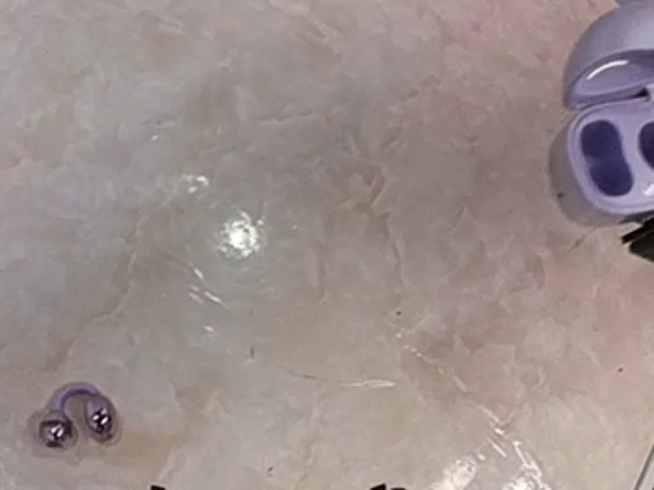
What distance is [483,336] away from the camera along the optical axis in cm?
32.2

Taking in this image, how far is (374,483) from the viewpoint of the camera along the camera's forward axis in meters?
0.268

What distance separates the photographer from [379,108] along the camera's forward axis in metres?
0.368

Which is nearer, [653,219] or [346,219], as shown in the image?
[653,219]

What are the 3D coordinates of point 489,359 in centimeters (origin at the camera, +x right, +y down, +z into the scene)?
(8.1, 5.7, 31.7)

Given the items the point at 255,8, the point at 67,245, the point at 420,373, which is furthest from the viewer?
the point at 255,8

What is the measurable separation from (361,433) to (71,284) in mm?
138

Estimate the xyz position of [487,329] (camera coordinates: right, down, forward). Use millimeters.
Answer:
(81, 43, 324)

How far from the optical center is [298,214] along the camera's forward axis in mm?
315

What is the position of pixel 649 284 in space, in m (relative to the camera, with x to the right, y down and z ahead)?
(0.205, 0.028, 0.383)

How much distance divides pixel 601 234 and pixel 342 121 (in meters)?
0.177

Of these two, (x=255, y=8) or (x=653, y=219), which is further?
(x=255, y=8)

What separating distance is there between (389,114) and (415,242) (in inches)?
3.20

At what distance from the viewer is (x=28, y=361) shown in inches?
9.42

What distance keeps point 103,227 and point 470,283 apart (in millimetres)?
183

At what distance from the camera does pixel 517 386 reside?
31.5 cm

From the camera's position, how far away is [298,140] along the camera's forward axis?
33.6 cm

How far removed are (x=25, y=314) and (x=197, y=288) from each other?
7.5 cm

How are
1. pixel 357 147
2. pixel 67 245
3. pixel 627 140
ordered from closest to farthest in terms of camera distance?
pixel 627 140, pixel 67 245, pixel 357 147

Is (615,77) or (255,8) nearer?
(615,77)

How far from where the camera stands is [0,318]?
24.2cm

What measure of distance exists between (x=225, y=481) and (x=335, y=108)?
0.674 feet

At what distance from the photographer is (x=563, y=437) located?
31.2 cm
